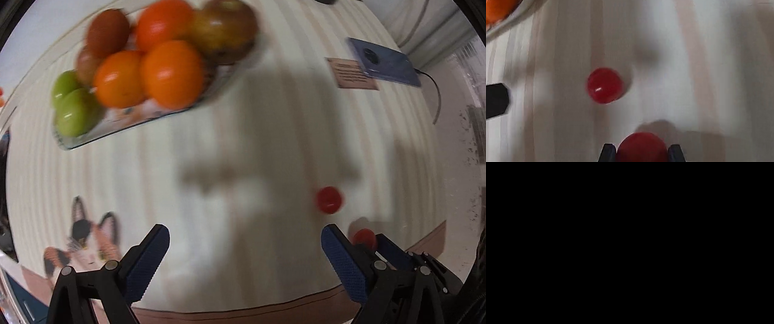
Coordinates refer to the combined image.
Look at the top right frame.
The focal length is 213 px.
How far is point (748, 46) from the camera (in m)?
0.14
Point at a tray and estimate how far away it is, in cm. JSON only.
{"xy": [529, 1], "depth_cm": 22.3}
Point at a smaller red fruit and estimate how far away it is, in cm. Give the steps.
Position in the image: (604, 85)
Edge pixels: (594, 70), (615, 101)
Size in pixels = sqrt((615 - 594)^2 + (101 - 70)^2) = 37 px
Real size: about 2.9 cm
Depth = focal length * real size / size in pixels = 213 * 2.9 / 37 = 16.7 cm
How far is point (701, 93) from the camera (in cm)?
14.5
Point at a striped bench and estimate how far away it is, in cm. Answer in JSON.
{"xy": [744, 69], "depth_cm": 13.8}
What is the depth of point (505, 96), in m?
0.12
